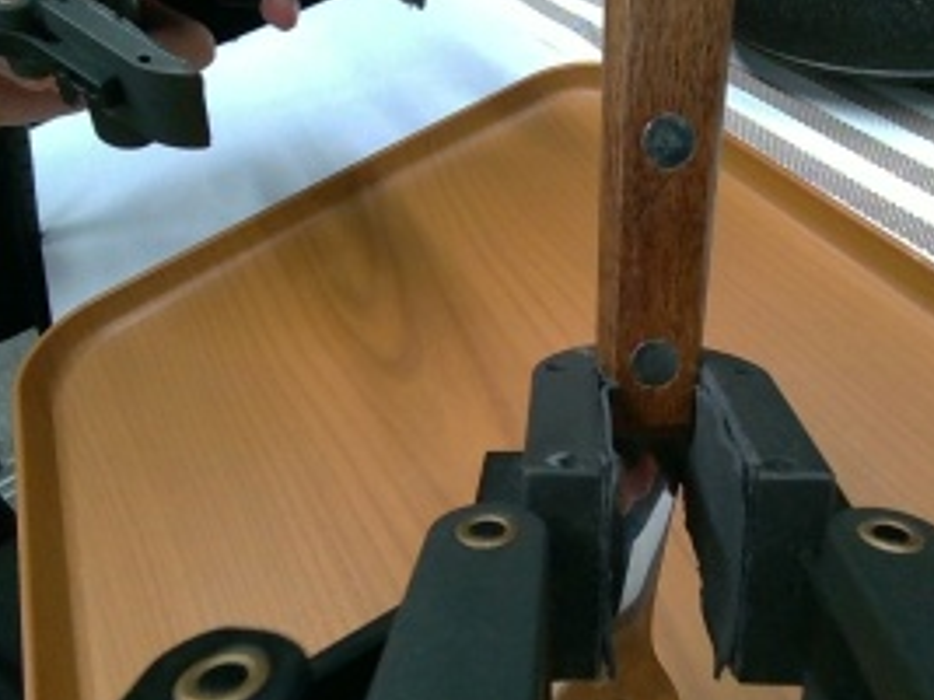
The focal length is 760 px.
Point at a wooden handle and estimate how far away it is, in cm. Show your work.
Position in the image: (680, 99)
Edges: (605, 176), (716, 186)
Span in pixels = √((716 − 605)² + (186 − 176)²) = 111 px
Actual span ≈ 1.2 cm
Depth = focal length × actual span / span in pixels = 760 × 1.2 / 111 = 8.2 cm
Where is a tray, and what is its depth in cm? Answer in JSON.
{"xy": [274, 397], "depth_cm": 25.7}
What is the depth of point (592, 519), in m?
0.074
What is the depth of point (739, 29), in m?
0.309
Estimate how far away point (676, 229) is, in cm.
8.2
